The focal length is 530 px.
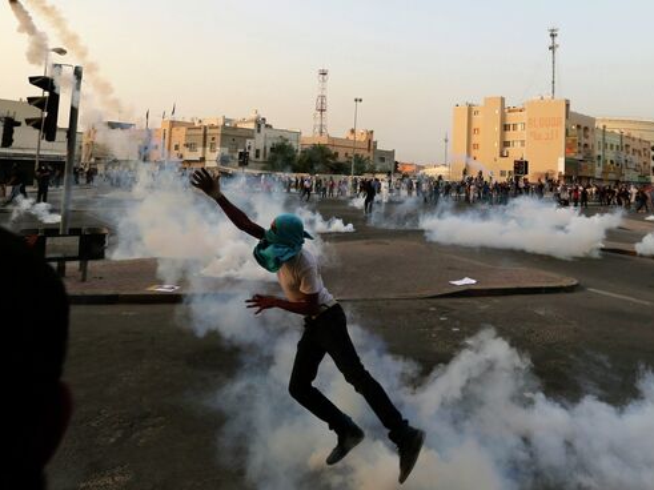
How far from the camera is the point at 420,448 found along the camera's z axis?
3052mm

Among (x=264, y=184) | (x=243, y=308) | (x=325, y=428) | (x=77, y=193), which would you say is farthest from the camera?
(x=264, y=184)

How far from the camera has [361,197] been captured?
119 feet

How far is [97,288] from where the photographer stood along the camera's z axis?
796cm

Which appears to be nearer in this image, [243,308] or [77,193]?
[243,308]

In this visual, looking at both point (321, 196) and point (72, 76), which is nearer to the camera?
point (72, 76)

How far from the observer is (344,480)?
3037mm

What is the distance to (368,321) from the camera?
263 inches

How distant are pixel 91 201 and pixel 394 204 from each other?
16.9m

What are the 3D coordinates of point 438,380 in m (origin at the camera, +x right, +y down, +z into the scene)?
(0.96, 1.16, 4.46)

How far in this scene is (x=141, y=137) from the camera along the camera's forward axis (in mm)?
15935

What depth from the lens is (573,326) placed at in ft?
21.6

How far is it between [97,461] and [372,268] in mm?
7419

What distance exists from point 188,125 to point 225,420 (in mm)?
73232

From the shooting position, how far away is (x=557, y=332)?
20.7 feet

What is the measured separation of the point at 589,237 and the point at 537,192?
26927 millimetres

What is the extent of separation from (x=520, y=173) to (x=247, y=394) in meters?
22.0

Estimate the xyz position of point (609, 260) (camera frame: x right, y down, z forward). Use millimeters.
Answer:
(7214, 392, 13042)

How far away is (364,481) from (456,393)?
1453 millimetres

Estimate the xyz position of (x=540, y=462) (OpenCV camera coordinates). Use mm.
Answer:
(1323, 1352, 3195)

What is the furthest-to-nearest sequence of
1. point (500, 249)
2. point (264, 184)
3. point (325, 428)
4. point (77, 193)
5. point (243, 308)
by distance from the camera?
point (264, 184), point (77, 193), point (500, 249), point (243, 308), point (325, 428)

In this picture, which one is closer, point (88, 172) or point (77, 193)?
point (77, 193)

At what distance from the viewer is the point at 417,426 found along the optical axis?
364 cm
